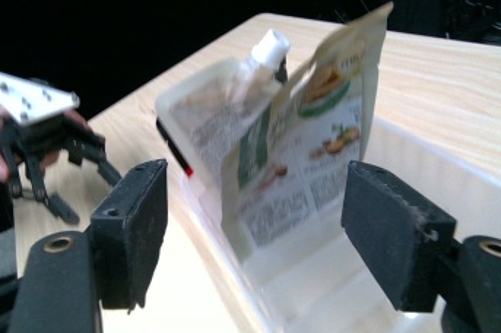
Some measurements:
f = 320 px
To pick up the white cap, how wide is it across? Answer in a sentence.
To grasp the white cap, the gripper must open about 17 millimetres.

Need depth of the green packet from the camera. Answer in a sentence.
The range from the camera to the green packet is 203 millimetres.

